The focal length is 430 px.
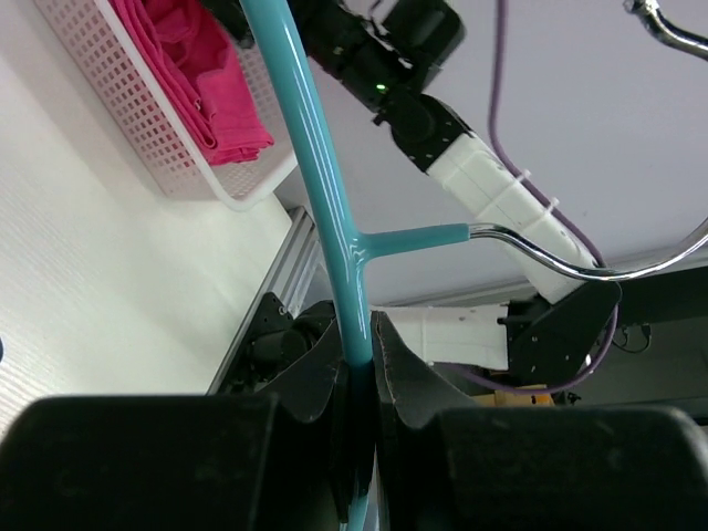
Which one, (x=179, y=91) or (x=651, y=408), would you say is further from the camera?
(x=179, y=91)

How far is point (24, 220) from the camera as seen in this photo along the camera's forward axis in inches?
14.58

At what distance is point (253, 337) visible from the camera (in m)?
0.586

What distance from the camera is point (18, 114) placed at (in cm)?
38.4

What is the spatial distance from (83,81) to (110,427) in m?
0.535

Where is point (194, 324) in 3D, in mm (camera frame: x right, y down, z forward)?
(-199, 70, 517)

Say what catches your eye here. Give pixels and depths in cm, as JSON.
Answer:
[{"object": "metal hook", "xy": [604, 274], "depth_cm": 38.9}]

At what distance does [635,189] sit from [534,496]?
2.484 ft

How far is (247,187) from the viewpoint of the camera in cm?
52.0

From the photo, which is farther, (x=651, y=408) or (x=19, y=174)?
(x=19, y=174)

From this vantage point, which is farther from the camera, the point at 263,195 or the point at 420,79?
the point at 263,195

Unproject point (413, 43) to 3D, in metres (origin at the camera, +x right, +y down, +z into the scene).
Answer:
(0.049, -0.202, 0.390)

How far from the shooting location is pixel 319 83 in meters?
0.645

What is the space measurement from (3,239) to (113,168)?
0.452ft

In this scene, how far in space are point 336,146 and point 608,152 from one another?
410 millimetres

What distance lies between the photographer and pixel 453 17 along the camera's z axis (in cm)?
38.3

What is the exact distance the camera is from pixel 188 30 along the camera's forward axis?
1.484ft

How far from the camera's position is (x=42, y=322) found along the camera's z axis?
36.6 centimetres
